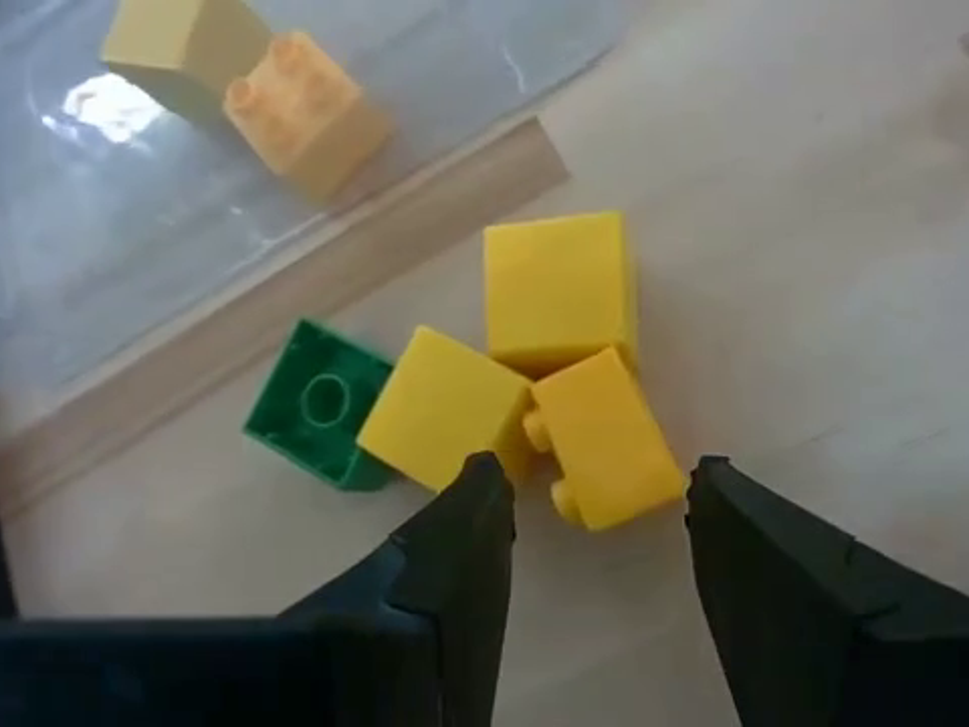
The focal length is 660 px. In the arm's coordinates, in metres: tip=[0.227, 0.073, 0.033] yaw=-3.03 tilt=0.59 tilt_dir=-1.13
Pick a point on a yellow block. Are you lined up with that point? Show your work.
Yellow block: at (558, 261)
Going straight down, the gripper lands at: (614, 486)
Gap right in the image ≈ -0.012 m
Gap up in the image ≈ 0.047 m
Image right, in the arm's axes = (cos(yaw), sin(yaw)) = (cos(-3.03), sin(-3.03)) = (-0.994, -0.111)
Image up, in the arm's axes = (-sin(yaw), cos(yaw)) = (0.111, -0.994)
Move = gap right × image right + gap up × image up = -0.012 × (-0.994, -0.111) + 0.047 × (0.111, -0.994) = (0.017, -0.045) m
New position = tip + move = (0.227, 0.073) + (0.017, -0.045) = (0.244, 0.028) m
Distance to move = √(0.017² + (-0.045)²) = 0.048 m
Lined up (within 0.02 m)? 0.048 ≥ 0.02, so no
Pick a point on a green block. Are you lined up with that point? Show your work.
Green block: at (328, 376)
Going straight down, the gripper lands at: (614, 486)
Gap right in the image ≈ -0.070 m
Gap up in the image ≈ 0.026 m
Image right, in the arm's axes = (cos(yaw), sin(yaw)) = (cos(-3.03), sin(-3.03)) = (-0.994, -0.111)
Image up, in the arm's axes = (-sin(yaw), cos(yaw)) = (0.111, -0.994)
Move = gap right × image right + gap up × image up = -0.070 × (-0.994, -0.111) + 0.026 × (0.111, -0.994) = (0.072, -0.018) m
New position = tip + move = (0.227, 0.073) + (0.072, -0.018) = (0.299, 0.055) m
Distance to move = √(0.072² + (-0.018)²) = 0.074 m
Lined up (within 0.02 m)? 0.074 ≥ 0.02, so no
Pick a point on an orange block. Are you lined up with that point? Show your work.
Orange block: at (301, 112)
Going straight down, the gripper lands at: (614, 486)
Gap right in the image ≈ -0.082 m
Gap up in the image ≈ 0.098 m
Image right, in the arm's axes = (cos(yaw), sin(yaw)) = (cos(-3.03), sin(-3.03)) = (-0.994, -0.111)
Image up, in the arm's axes = (-sin(yaw), cos(yaw)) = (0.111, -0.994)
Move = gap right × image right + gap up × image up = -0.082 × (-0.994, -0.111) + 0.098 × (0.111, -0.994) = (0.092, -0.088) m
New position = tip + move = (0.227, 0.073) + (0.092, -0.088) = (0.319, -0.015) m
Distance to move = √(0.092² + (-0.088)²) = 0.127 m
Lined up (within 0.02 m)? 0.127 ≥ 0.02, so no
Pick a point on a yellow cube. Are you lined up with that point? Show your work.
Yellow cube: at (592, 425)
Going straight down, the gripper lands at: (614, 486)
Gap right in the image ≈ -0.005 m
Gap up in the image ≈ 0.012 m
Image right, in the arm's axes = (cos(yaw), sin(yaw)) = (cos(-3.03), sin(-3.03)) = (-0.994, -0.111)
Image up, in the arm's axes = (-sin(yaw), cos(yaw)) = (0.111, -0.994)
Move = gap right × image right + gap up × image up = -0.005 × (-0.994, -0.111) + 0.012 × (0.111, -0.994) = (0.006, -0.011) m
New position = tip + move = (0.227, 0.073) + (0.006, -0.011) = (0.233, 0.062) m
Distance to move = √(0.006² + (-0.011)²) = 0.013 m
Lined up (within 0.02 m)? 0.013 < 0.02, so yes
